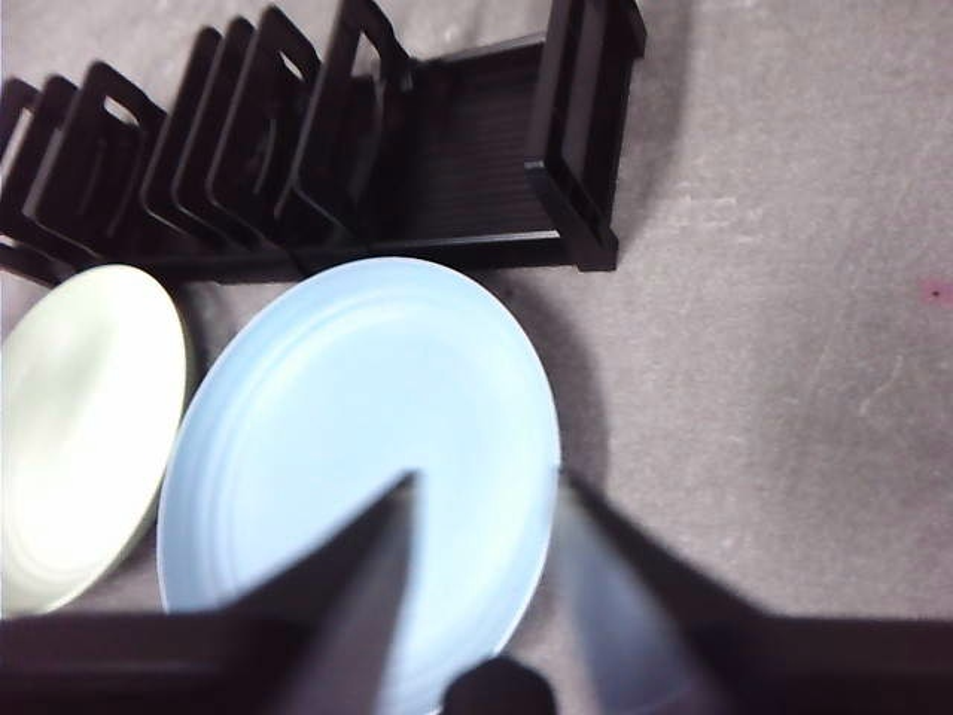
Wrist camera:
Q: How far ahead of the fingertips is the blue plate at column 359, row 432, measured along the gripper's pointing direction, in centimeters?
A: Roughly 17.8 cm.
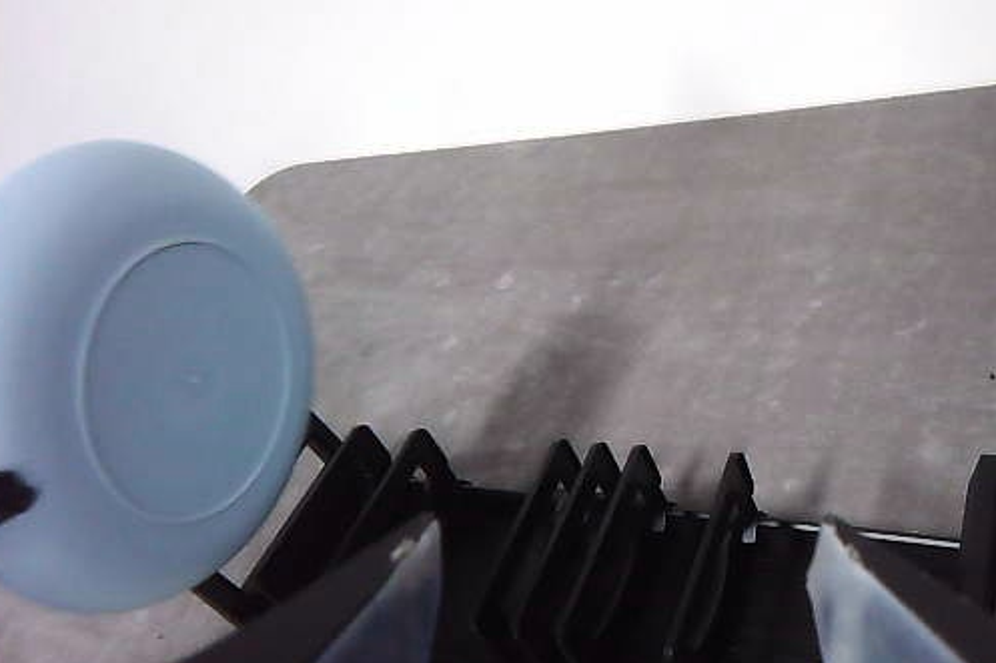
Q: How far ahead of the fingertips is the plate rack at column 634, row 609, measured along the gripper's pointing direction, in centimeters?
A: Roughly 27.8 cm.
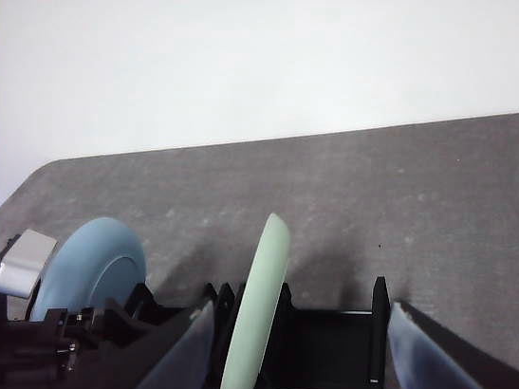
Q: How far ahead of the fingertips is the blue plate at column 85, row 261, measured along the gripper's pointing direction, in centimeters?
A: Roughly 27.9 cm.
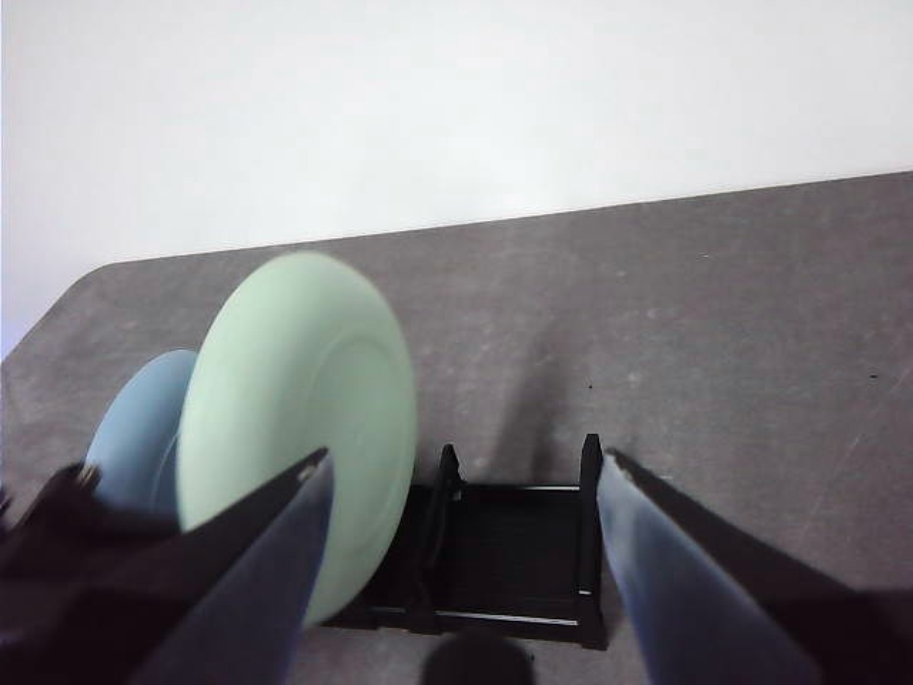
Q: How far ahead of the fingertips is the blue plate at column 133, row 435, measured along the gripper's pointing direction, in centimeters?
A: Roughly 26.0 cm.
